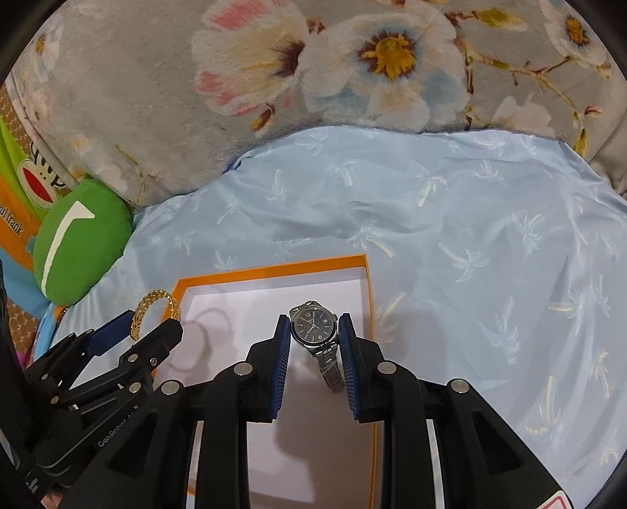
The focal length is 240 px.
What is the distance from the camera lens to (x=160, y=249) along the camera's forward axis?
1.094 feet

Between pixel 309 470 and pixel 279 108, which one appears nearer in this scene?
pixel 309 470

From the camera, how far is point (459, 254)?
19.6cm

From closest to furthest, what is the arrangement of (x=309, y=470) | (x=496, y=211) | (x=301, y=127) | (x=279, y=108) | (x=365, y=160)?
(x=309, y=470), (x=496, y=211), (x=365, y=160), (x=279, y=108), (x=301, y=127)

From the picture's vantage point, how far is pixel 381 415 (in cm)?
6.1

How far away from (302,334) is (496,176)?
267 millimetres

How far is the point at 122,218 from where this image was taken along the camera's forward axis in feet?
1.446

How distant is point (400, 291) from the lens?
0.196 m

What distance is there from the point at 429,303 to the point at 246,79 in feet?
1.095

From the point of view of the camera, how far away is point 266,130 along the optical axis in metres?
0.327

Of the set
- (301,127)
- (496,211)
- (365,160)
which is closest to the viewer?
(496,211)

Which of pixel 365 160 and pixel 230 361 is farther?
pixel 365 160

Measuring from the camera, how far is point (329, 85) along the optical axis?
25.5 cm

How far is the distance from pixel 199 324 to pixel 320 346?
174 millimetres

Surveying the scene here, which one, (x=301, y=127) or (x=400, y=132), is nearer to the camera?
(x=400, y=132)

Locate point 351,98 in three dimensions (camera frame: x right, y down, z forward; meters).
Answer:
(0.049, -0.205, 0.269)

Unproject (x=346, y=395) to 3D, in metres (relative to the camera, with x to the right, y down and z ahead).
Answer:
(0.023, 0.100, 0.150)

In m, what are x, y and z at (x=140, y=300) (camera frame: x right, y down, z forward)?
(-0.252, 0.064, 0.283)

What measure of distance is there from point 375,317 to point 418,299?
3.9cm

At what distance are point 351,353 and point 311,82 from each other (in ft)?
1.013

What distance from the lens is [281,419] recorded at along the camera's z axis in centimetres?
15.0

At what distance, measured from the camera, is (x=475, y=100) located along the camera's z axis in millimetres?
224

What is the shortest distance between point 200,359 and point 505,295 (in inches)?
11.20
